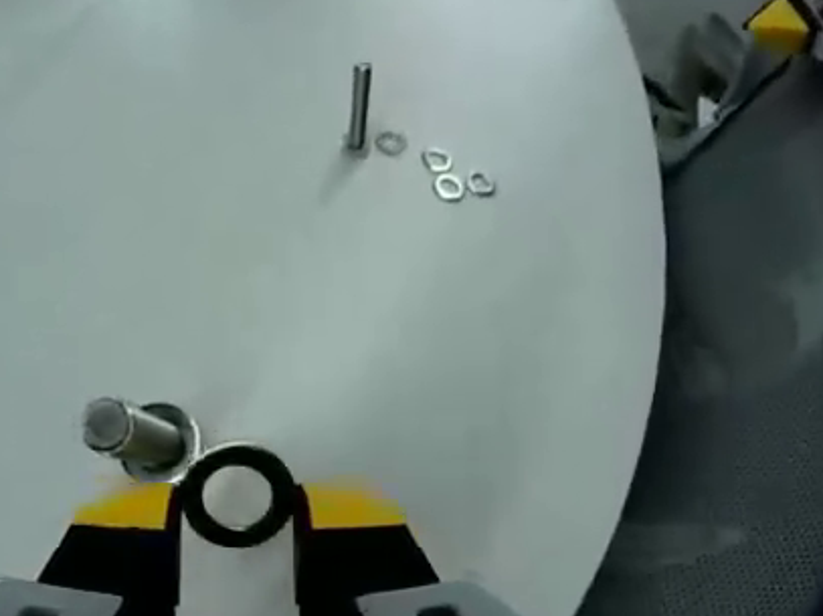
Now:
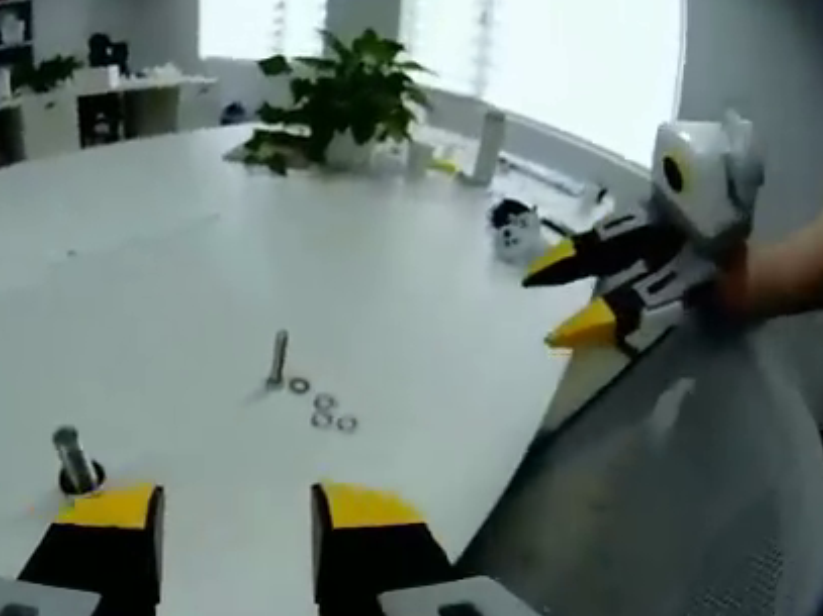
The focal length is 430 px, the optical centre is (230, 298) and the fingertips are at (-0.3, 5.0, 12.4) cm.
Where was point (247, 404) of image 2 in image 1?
[332, 189]
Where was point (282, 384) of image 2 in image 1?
[366, 149]
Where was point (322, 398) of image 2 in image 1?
[430, 157]
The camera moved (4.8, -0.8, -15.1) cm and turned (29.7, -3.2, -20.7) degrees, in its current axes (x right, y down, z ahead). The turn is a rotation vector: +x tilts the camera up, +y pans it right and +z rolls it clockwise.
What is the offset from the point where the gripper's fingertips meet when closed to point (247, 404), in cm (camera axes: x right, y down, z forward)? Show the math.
Same point in image 1: (332, 189)
Lens distortion: small
With the camera's turn undone = (332, 189) rotated by (-29.7, 3.2, 20.7) degrees = (353, 463)
Shift in x = 353 - 247 = 106 px
Pixels from centre = 353 - 230 = 123 px
Depth = (focal length * move right - pixels from centre * move ahead) / shift = (430 * 4.8 - 123 * (-15.1)) / 106 = (2064 - (-1857.3)) / 106 = 3921.3 / 106 = 37.0 cm
Right of the camera ~ 1.5 cm
Down from the camera ~ 9.4 cm
Offset = (right, down, depth) - fingertips = (1.5, 9.4, 37.0) - (-0.3, 5.0, 12.4) = (1.8, 4.4, 24.6) cm
If I closed now, would that point be between the fingertips? no
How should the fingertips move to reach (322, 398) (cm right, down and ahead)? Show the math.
Same point in image 1: (430, 157)
Lens distortion: too large to triangulate
Depth by eye ~ 37.4 cm
Right of the camera ~ 8.3 cm
Down from the camera ~ 9.1 cm
Offset = (right, down, depth) - fingertips = (8.3, 9.1, 37.4) - (-0.3, 5.0, 12.4) = (8.6, 4.1, 25.0) cm
If I closed now, would that point be between the fingertips? no
